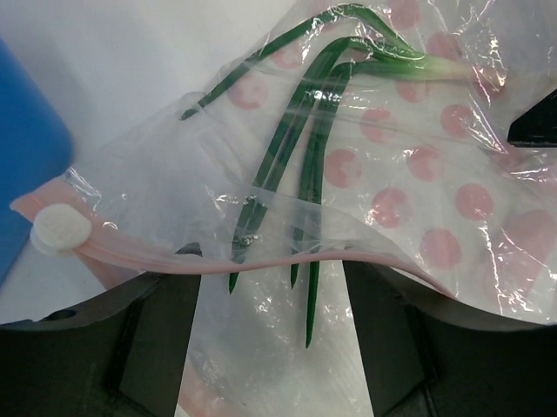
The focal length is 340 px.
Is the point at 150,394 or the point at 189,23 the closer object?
the point at 150,394

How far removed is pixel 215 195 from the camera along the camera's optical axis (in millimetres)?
192

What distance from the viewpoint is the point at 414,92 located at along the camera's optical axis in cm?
22.7

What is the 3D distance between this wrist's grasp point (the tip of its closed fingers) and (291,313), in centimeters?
5.0

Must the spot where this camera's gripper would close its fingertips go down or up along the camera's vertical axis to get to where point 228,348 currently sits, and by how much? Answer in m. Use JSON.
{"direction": "down", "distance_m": 0.056}

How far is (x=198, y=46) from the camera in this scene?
229 millimetres

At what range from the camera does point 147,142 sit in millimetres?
201

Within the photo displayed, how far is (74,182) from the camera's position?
195 mm

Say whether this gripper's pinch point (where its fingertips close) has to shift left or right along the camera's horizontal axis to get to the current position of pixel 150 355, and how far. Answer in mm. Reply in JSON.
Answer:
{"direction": "left", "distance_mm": 31}

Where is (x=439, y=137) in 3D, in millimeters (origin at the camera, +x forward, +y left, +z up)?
(216, -104, 45)

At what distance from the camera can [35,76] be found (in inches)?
8.47

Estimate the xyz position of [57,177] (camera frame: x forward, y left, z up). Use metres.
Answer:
(0.188, 0.123, 0.017)

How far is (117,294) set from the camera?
0.09 meters

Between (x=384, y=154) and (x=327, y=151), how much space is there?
1.39 inches

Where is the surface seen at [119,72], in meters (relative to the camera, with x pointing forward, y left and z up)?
(0.221, 0.103, 0.088)

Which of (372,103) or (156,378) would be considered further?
(372,103)

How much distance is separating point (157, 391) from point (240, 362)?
3.52 inches

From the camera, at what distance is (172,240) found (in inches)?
7.37

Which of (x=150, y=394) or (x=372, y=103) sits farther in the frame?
(x=372, y=103)

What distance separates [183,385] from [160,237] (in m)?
0.08

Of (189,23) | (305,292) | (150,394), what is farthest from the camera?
(189,23)

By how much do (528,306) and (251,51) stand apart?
0.772 feet

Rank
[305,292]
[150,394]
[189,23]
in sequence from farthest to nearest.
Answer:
1. [189,23]
2. [305,292]
3. [150,394]

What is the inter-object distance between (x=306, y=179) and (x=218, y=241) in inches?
2.50

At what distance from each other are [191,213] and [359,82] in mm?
140

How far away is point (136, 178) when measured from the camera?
19.6cm

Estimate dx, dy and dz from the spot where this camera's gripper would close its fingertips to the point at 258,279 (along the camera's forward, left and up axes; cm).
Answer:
(3.3, 0.8, -1.9)
